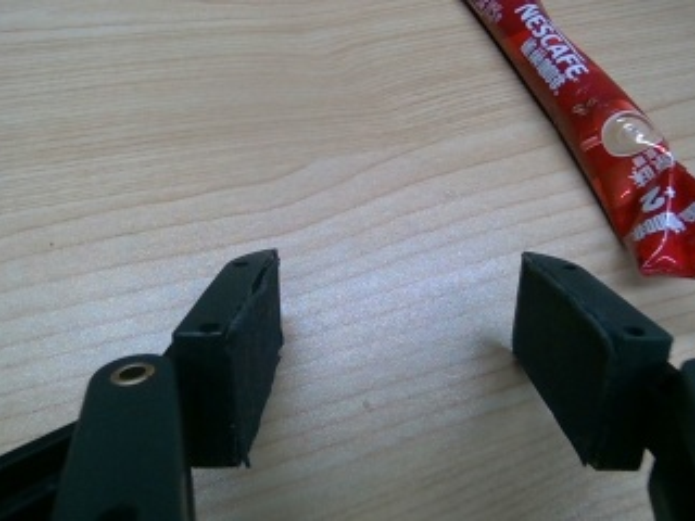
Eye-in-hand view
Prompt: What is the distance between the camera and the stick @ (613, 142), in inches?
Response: 5.1 in

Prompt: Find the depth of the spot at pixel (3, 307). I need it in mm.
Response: 114 mm

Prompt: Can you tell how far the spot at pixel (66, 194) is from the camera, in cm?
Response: 13.2 cm

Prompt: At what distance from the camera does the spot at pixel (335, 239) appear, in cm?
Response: 12.7 cm

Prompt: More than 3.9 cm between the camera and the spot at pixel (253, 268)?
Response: Yep

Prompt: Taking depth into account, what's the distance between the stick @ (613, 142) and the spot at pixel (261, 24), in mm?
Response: 125 mm

